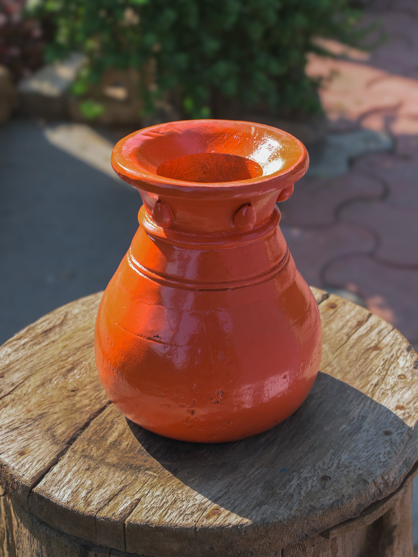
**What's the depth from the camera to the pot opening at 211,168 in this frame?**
29.2 inches

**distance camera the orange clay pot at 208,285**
27.1 inches

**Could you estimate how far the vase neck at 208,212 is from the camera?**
26.1 inches

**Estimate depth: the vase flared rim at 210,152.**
28.9 inches

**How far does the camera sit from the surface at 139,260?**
28.1 inches

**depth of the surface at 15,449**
28.9 inches

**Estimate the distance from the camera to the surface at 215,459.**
28.8 inches

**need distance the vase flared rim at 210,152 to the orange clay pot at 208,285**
4.3 inches

